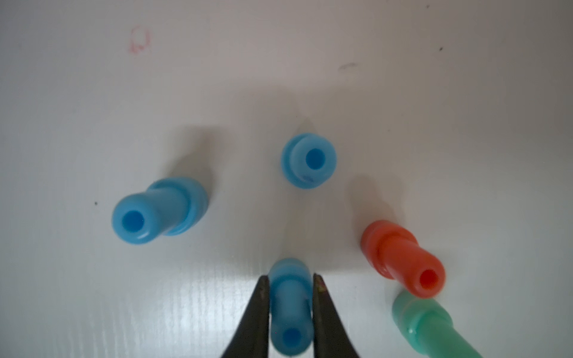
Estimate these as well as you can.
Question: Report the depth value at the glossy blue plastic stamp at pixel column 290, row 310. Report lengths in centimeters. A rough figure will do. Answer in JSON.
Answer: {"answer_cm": 8}

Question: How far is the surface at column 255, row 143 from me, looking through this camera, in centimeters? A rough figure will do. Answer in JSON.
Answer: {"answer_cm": 11}

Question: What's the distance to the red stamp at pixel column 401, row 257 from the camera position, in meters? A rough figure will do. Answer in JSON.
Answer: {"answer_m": 0.09}

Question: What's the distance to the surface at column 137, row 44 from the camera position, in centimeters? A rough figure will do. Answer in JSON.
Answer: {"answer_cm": 10}

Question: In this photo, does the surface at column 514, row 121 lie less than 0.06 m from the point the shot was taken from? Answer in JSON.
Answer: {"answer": false}

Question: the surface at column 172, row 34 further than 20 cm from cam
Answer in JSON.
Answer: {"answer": false}

